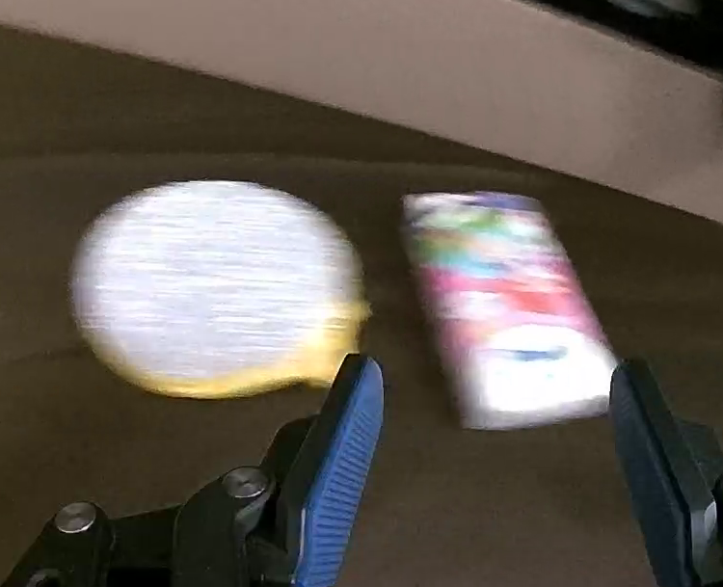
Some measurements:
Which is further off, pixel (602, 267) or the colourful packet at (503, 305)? Pixel (602, 267)
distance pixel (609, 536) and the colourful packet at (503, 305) ~9.8 centimeters
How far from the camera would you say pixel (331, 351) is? ~22.4 centimeters
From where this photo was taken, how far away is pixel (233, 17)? ~32.1 centimeters
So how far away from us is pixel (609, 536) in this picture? ~19.2 centimeters
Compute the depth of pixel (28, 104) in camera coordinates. ~29.1 centimeters
